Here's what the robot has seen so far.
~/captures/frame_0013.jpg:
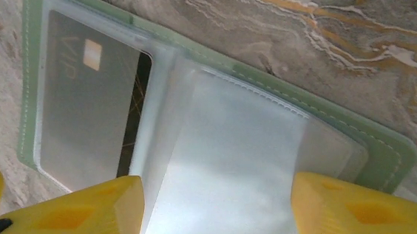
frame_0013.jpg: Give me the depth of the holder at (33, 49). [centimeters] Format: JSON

{"answer_cm": 13.4}

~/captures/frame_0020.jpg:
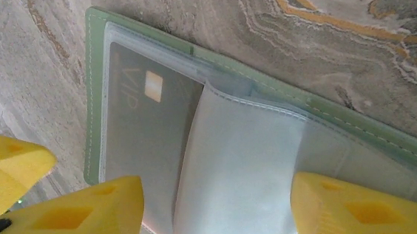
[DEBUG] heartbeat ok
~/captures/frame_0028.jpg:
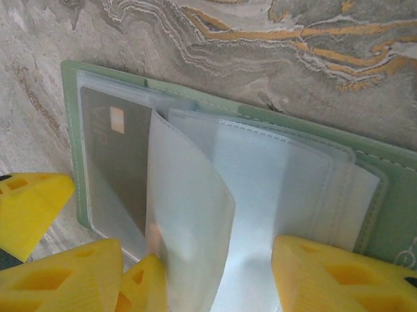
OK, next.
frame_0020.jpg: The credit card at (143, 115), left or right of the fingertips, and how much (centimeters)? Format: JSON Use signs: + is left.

{"left_cm": 3.1}

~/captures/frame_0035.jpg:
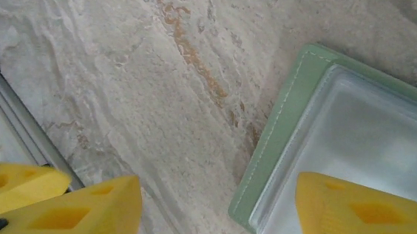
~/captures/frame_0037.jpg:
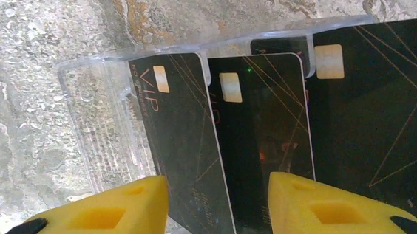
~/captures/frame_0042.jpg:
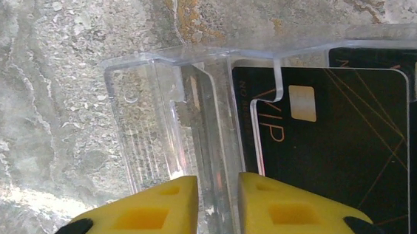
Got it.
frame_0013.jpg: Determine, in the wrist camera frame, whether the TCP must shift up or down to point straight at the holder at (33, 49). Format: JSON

{"answer": "up"}

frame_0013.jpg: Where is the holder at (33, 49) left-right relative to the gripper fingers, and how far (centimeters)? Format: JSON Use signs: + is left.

{"left_cm": 8.6}

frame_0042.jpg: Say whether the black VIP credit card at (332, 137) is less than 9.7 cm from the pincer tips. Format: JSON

{"answer": true}

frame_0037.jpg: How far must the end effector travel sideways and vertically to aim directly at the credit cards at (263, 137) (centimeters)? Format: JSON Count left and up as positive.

{"left_cm": -1.6, "up_cm": 1.0}

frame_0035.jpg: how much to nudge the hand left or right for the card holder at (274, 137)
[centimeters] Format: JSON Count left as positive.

{"left_cm": -2.5}

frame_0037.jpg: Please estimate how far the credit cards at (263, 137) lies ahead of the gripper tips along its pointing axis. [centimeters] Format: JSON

{"answer_cm": 1.3}

